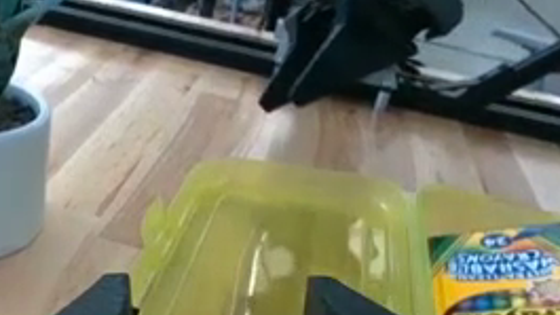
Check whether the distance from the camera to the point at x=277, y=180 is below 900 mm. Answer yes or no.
Yes.
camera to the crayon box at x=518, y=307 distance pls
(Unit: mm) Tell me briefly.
The crayon box at x=518, y=307 has a depth from the camera of 335 mm.
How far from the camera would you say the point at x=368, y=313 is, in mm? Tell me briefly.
Relative to the camera, the point at x=368, y=313 sits at a depth of 93 mm.
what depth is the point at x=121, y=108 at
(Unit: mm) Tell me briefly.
The point at x=121, y=108 has a depth from the camera of 579 mm.
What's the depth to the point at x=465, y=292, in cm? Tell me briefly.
The point at x=465, y=292 sits 35.4 cm from the camera.
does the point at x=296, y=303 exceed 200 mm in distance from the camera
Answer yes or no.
Yes.
